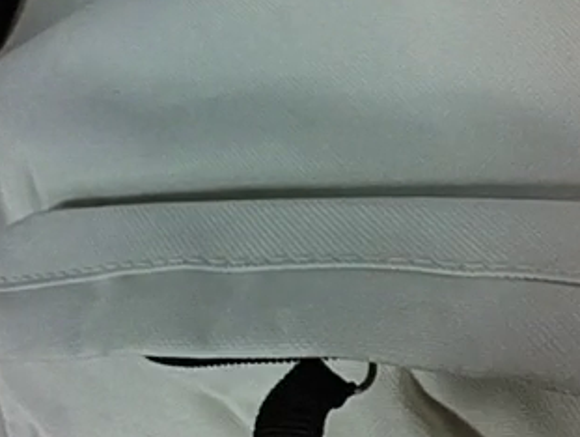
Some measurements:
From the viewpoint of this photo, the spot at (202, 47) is 153 millimetres away.
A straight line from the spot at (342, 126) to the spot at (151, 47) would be 55 millimetres long.
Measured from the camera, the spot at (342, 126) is 142 millimetres away.
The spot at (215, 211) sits 145 millimetres from the camera.
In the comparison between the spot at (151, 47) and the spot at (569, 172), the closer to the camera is the spot at (569, 172).
